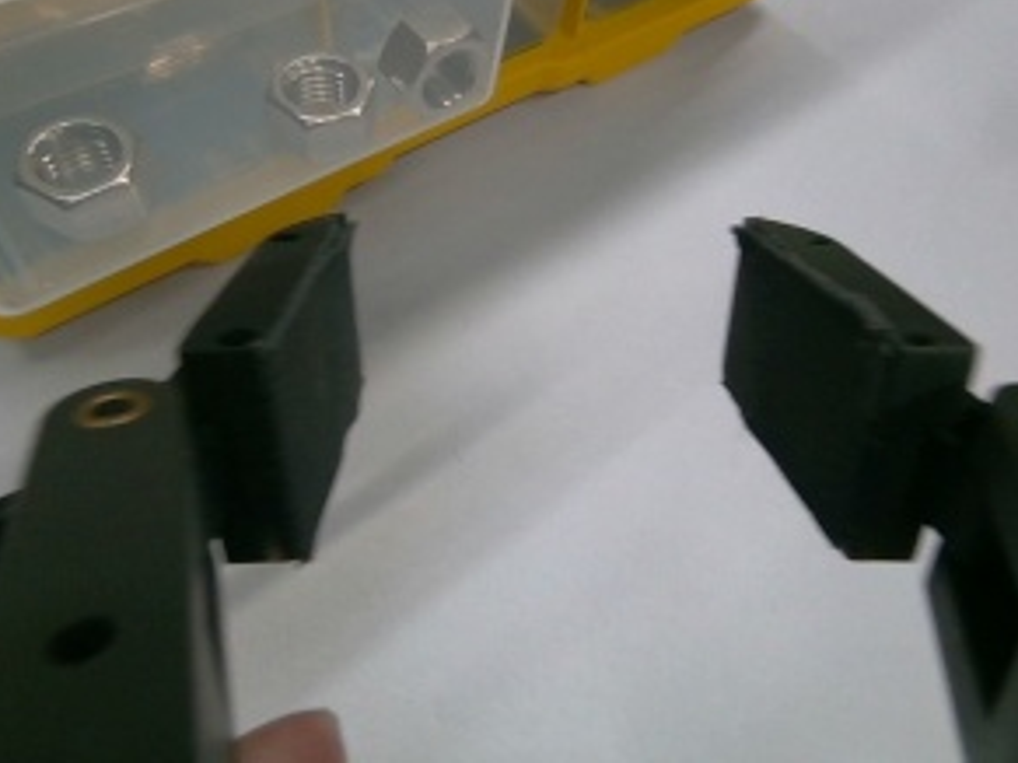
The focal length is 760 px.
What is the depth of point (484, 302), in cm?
28.8
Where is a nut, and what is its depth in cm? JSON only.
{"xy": [323, 85], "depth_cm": 15.6}
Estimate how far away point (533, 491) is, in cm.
25.0
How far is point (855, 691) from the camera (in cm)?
22.9
